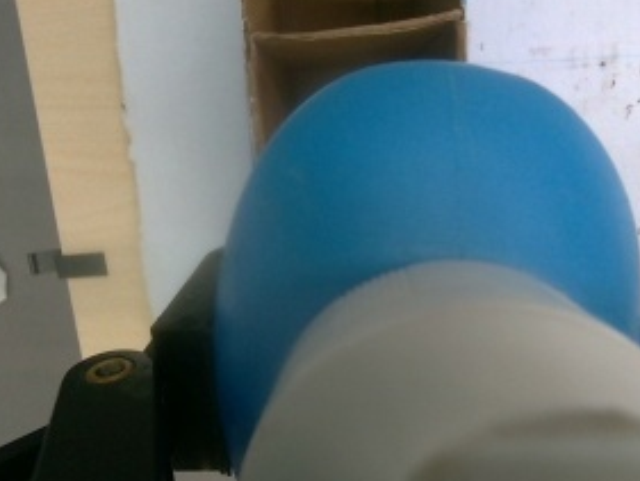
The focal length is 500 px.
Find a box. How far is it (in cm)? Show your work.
Pixel: (349, 44)
Edge pixels: (250, 69), (463, 53)
Size in pixels = √((463 - 250)² + (69 - 53)²) = 214 px
True size ≈ 9.9 cm
Depth = focal length × true size / size in pixels = 500 × 9.9 / 214 = 23.1 cm
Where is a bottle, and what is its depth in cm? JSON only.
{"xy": [440, 215], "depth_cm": 7.9}
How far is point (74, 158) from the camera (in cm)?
41.5
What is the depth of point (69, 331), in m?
1.16
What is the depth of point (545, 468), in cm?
5.1
